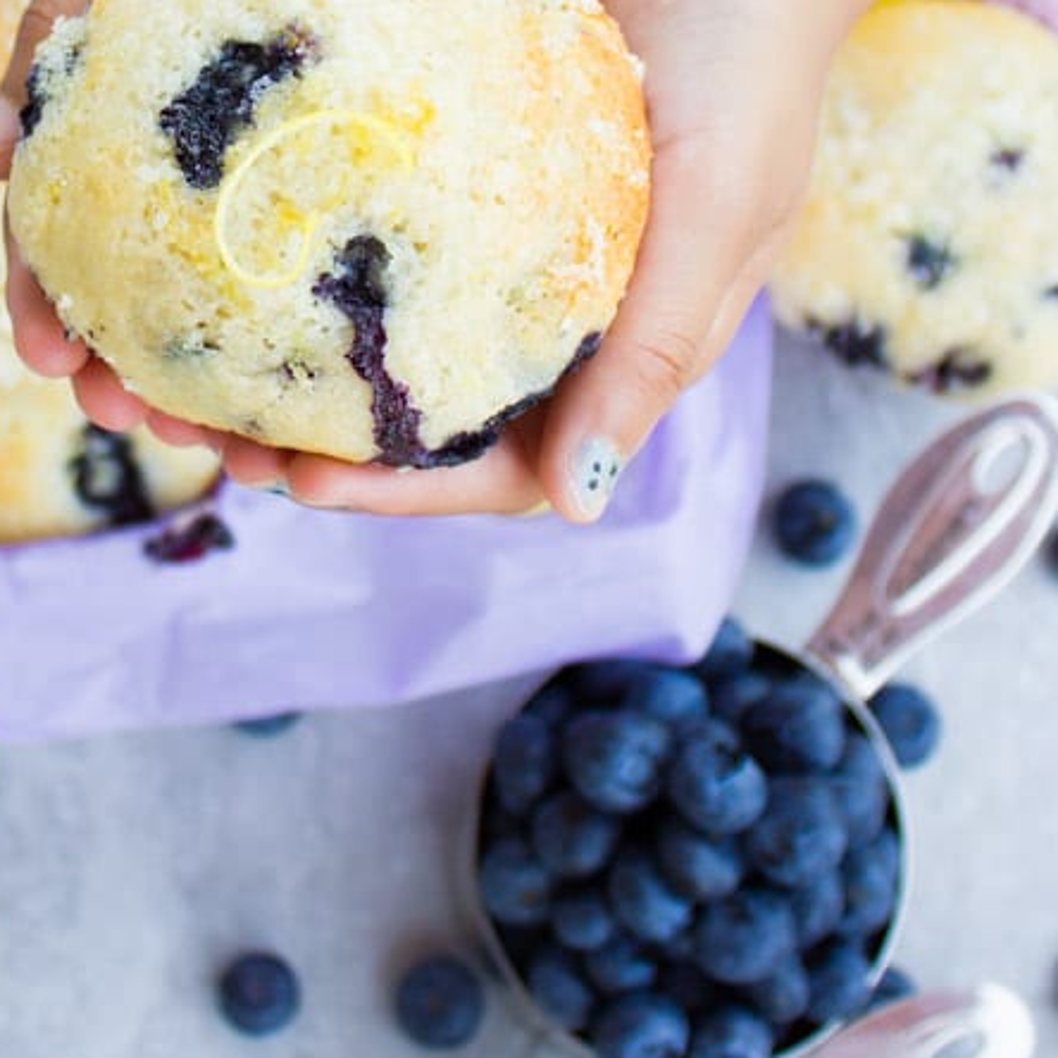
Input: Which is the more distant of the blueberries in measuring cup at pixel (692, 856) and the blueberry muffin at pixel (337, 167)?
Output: blueberries in measuring cup
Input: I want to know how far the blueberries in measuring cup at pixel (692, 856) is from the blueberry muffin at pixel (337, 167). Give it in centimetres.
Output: 15.9
